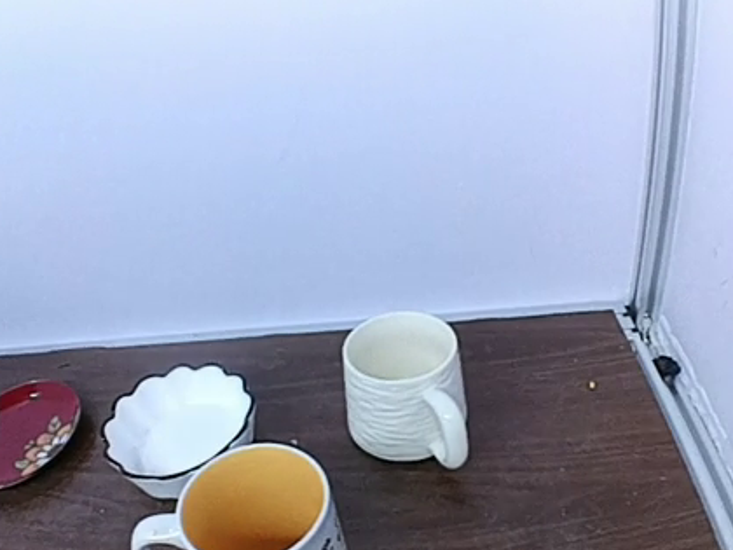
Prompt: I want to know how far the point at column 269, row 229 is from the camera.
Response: ~617 millimetres

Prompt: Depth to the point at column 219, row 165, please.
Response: ~583 millimetres

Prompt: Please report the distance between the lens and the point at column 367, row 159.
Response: ~576 millimetres

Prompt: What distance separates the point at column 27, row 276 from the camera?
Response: ~654 millimetres

